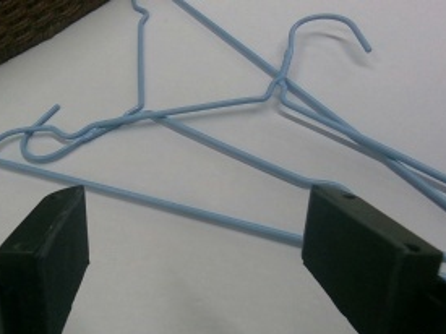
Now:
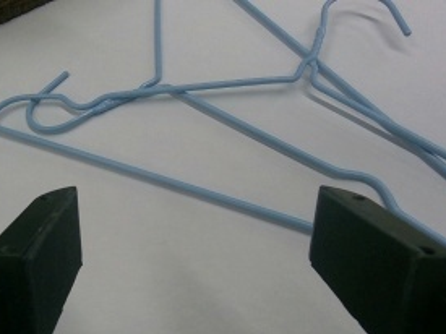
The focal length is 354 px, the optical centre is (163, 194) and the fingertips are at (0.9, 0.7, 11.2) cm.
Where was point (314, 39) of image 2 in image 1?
[283, 60]
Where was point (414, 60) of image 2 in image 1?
[377, 74]
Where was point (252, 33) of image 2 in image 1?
[226, 58]
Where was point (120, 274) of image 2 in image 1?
[116, 288]
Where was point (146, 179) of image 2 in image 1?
[132, 199]
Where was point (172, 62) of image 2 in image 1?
[154, 90]
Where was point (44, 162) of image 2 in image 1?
[38, 189]
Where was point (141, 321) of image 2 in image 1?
[140, 330]
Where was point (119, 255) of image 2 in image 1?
[112, 271]
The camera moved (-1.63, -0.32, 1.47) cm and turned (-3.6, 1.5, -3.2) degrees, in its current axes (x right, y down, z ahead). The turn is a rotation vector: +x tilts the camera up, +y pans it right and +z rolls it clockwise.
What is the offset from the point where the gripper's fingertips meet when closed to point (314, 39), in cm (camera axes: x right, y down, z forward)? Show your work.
Same point in image 1: (283, 60)
Lens distortion: small
Corrected for the turn = (283, 60) rotated by (3.6, -1.5, 3.2) degrees = (284, 42)
Shift in x = 284 − 314 = -30 px
Pixels from centre = 284 − 163 = 121 px
Depth = (focal length × move right − pixels from centre × move ahead) / shift = (354 × (-1.63) − 121 × 1.47) / (-30) = (-577.02 − 177.87) / (-30) = -754.89 / (-30) = 25.2 cm
Right of the camera ≈ 10.9 cm
Down from the camera ≈ -11.1 cm
Offset = (right, down, depth) − fingertips = (10.9, -11.1, 25.2) − (0.9, 0.7, 11.2) = (10.0, -11.8, 14.0) cm
Would the fingertips close on that exact spot? no
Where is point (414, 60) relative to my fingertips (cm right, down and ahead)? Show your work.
Same point in image 1: (377, 74)
Lens distortion: small
Corrected for the turn = (377, 74) rotated by (3.6, -1.5, 3.2) degrees = (376, 63)
Shift in x = 376 − 414 = -38 px
Pixels from centre = 376 − 163 = 213 px
Depth = (focal length × move right − pixels from centre × move ahead) / shift = (354 × (-1.63) − 213 × 1.47) / (-38) = (-577.02 − 313.11) / (-38) = -890.13 / (-38) = 23.4 cm
Right of the camera ≈ 16.8 cm
Down from the camera ≈ -8.9 cm
Offset = (right, down, depth) − fingertips = (16.8, -8.9, 23.4) − (0.9, 0.7, 11.2) = (15.9, -9.6, 12.2) cm
Would the fingertips close on that exact spot? no
